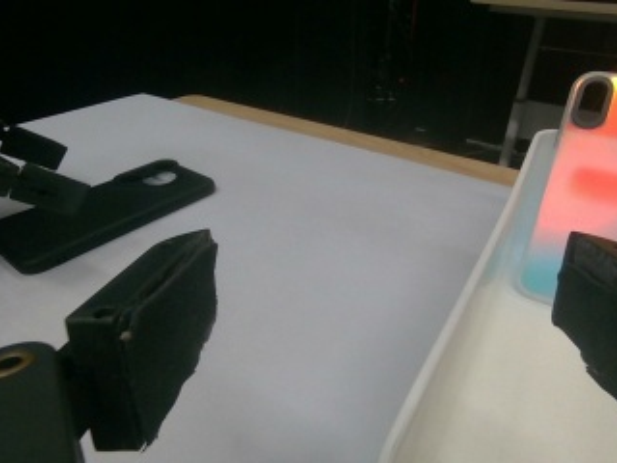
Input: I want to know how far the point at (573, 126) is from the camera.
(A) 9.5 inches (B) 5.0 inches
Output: A
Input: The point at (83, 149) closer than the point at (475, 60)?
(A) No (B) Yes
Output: B
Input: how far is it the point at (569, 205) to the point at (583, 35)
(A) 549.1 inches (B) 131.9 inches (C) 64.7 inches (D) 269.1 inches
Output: C
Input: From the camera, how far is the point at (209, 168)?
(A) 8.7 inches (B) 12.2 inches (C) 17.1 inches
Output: C
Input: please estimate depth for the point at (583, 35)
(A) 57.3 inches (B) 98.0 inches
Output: A
